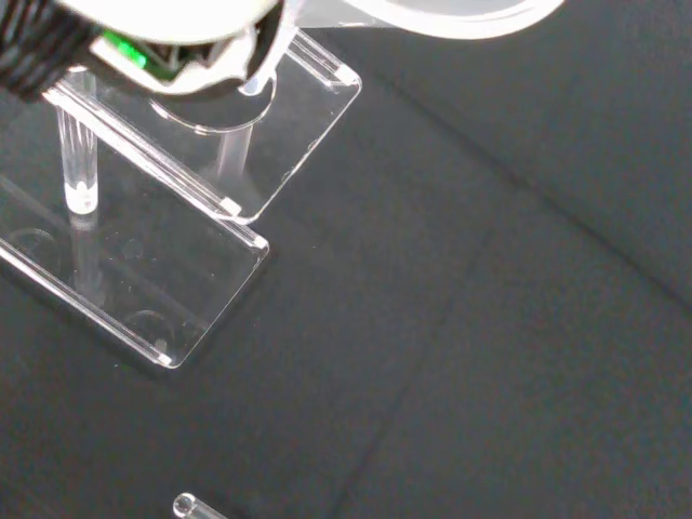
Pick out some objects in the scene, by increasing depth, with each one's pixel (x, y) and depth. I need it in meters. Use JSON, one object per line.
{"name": "clear test tube", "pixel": [79, 145], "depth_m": 0.312}
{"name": "clear acrylic rack", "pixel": [134, 212], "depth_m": 0.388}

